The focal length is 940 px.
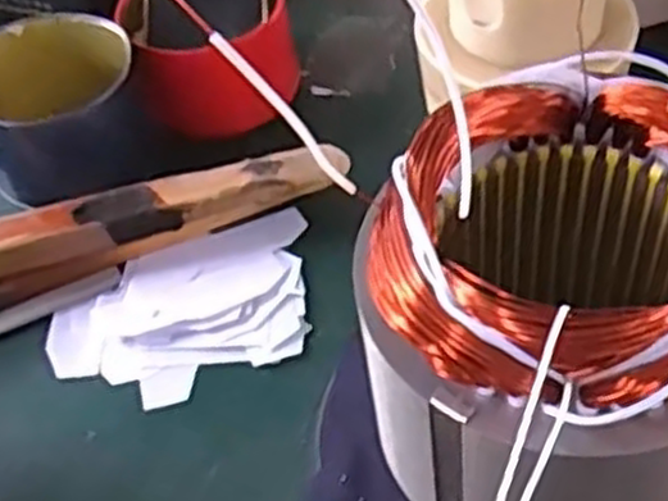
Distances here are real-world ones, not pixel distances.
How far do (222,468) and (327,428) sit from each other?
0.180 ft

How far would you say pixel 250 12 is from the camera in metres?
0.604

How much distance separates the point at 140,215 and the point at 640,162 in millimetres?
283

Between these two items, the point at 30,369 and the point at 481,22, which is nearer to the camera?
the point at 481,22

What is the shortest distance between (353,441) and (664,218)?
178 millimetres

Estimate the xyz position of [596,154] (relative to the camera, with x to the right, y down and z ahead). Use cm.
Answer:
(10.4, -3.8, 36.5)

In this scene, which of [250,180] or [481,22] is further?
[250,180]

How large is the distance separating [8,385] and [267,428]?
0.464ft

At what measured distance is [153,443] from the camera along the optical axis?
0.475 metres

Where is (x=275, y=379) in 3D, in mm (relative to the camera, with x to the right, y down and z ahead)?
(-30, 67, 487)

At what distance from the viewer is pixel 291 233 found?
549mm

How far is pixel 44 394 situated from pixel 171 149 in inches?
6.77

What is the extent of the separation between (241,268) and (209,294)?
25 mm

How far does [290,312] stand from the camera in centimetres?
50.9

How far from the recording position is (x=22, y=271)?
52.9 centimetres

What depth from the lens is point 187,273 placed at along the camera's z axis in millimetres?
535

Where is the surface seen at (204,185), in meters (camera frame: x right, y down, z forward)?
(-0.071, -0.036, 0.537)

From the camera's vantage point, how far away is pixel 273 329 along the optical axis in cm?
50.3

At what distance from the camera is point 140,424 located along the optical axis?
48.2cm

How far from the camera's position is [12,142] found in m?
0.547
